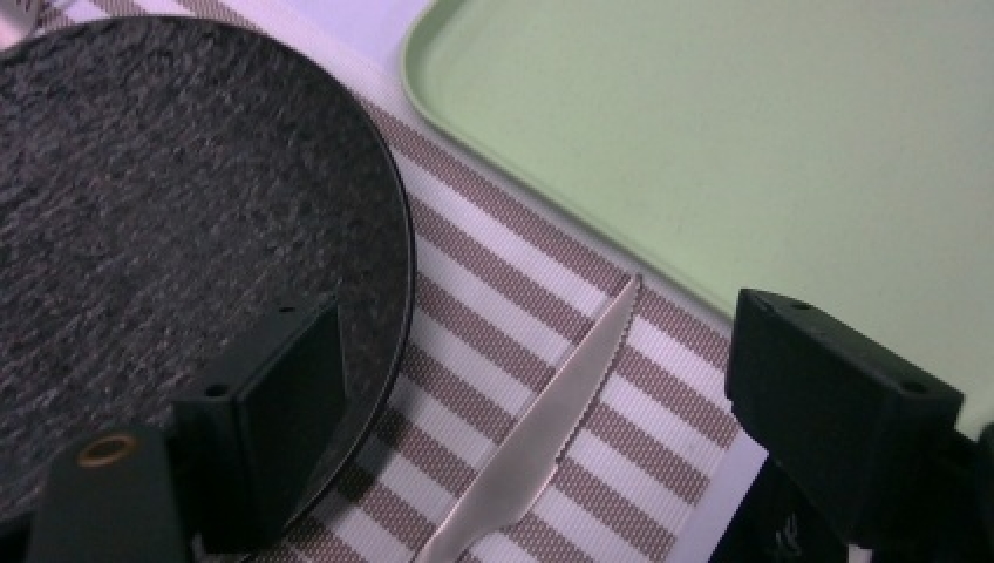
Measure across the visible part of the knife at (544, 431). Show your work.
Physical size ≈ 1.9 cm
Opposite edges: (523, 416), (567, 448)
Apparent size = √((567 − 523)² + (448 − 416)²) = 54 px
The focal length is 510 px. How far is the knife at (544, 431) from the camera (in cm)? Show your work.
Distance = focal length × physical size / apparent size = 510 × 1.9 / 54 = 17.9 cm
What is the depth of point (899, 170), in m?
0.202
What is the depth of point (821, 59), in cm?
21.5
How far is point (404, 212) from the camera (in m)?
0.182
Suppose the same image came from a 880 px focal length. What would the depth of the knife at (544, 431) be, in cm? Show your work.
Distance = focal length × physical size / apparent size = 880 × 1.9 / 54 = 31.0 cm
